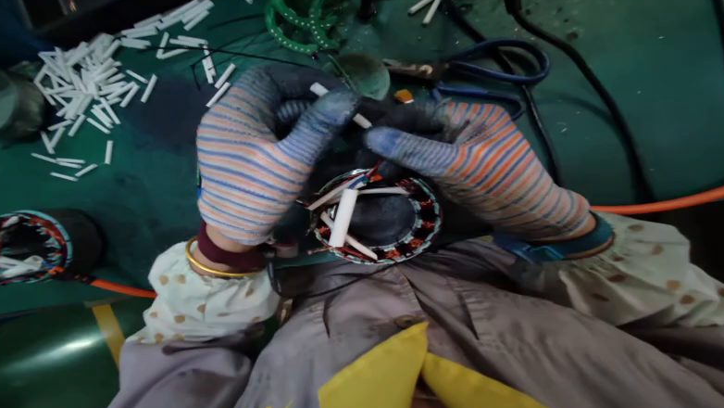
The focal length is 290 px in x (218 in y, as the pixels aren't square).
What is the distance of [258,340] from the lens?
280mm

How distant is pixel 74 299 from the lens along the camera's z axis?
14.43 inches

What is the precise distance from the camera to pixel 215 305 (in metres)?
0.208

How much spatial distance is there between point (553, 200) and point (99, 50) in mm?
496

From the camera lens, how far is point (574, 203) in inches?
8.19

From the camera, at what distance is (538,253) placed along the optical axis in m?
0.230

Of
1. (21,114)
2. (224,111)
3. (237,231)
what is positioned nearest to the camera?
(224,111)

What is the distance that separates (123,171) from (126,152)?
3.2 cm

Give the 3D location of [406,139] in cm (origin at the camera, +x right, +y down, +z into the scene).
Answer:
(2.5, -5.1, 18.6)

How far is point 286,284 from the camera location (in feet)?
1.548

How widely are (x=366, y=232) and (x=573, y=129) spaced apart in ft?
0.748

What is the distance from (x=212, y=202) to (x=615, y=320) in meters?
0.321

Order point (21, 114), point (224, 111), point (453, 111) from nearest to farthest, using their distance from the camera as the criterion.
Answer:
point (224, 111)
point (453, 111)
point (21, 114)

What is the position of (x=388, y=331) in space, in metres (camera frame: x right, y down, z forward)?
(0.018, 0.117, 0.200)

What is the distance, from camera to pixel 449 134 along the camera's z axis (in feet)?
0.658

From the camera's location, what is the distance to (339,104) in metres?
0.156

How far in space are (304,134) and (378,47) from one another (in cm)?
21.6

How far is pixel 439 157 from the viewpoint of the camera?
0.611 feet

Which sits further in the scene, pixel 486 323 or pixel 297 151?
pixel 486 323

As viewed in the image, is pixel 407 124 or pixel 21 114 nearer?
pixel 407 124

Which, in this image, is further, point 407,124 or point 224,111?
point 407,124

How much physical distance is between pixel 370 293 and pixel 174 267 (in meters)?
0.164

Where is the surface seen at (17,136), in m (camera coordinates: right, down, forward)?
(-0.461, -0.121, 0.344)
